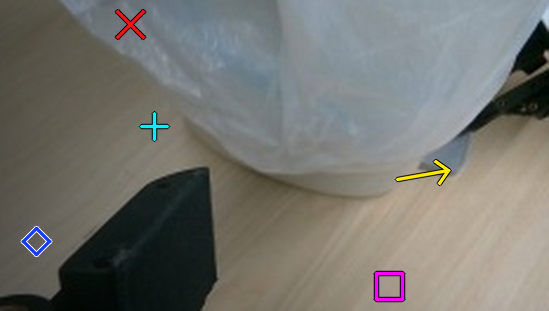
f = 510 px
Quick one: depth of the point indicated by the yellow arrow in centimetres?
35.8

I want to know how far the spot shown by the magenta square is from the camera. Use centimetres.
32.4

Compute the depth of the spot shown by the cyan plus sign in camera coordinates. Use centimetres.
37.7

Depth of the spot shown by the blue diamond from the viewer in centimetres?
33.4

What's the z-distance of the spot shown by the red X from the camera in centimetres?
22.0

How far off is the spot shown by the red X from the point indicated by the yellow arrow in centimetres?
23.9

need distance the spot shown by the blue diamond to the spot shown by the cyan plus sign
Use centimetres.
10.4

